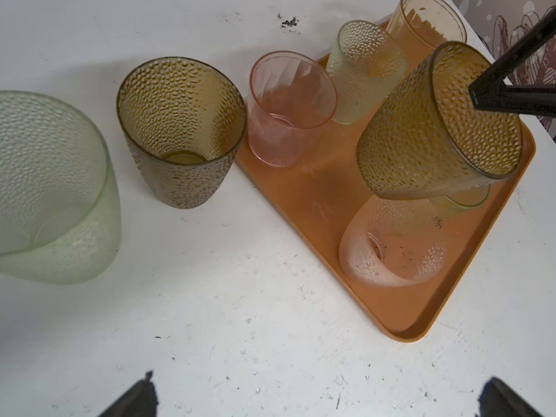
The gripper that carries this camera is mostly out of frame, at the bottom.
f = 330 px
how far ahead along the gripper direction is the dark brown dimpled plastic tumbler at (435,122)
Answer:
9.2 cm.
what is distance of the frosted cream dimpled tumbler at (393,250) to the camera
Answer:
24.9 cm.
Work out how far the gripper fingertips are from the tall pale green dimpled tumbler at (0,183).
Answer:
22.0 cm.
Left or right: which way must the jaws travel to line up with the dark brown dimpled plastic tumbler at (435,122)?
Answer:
Right.
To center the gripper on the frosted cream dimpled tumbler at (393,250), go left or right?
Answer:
Right.
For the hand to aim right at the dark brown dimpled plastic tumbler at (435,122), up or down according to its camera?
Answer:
Up.
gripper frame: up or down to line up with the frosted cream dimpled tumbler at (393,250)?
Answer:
Down.
